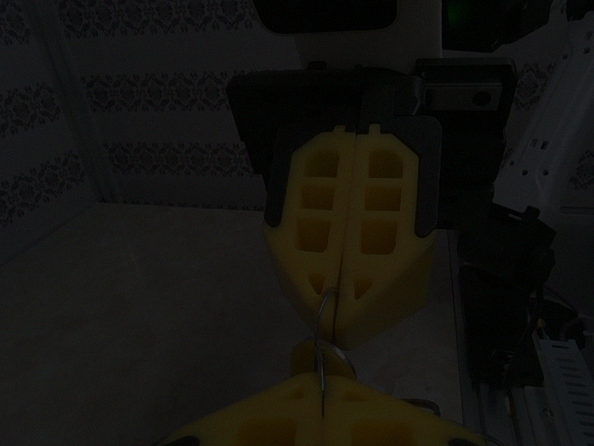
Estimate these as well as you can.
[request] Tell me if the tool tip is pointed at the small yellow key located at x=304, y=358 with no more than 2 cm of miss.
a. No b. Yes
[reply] b.
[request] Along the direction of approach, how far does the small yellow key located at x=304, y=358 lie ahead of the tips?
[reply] 2.0 cm
